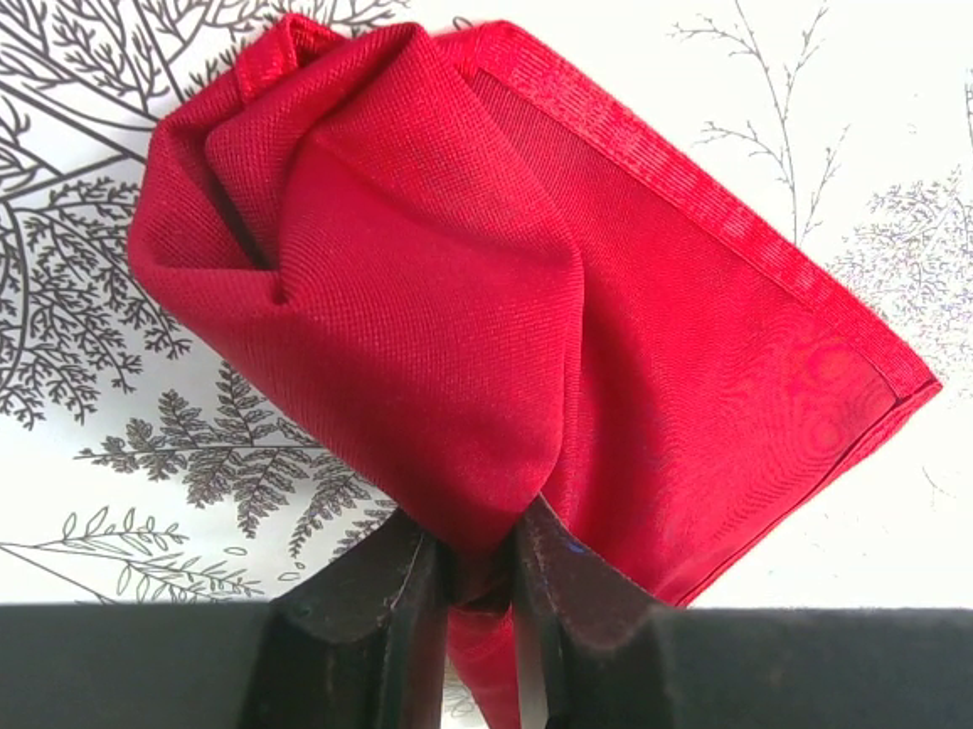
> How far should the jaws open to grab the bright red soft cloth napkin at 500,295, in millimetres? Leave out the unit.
78
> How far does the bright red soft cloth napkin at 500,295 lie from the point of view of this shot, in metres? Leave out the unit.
0.111
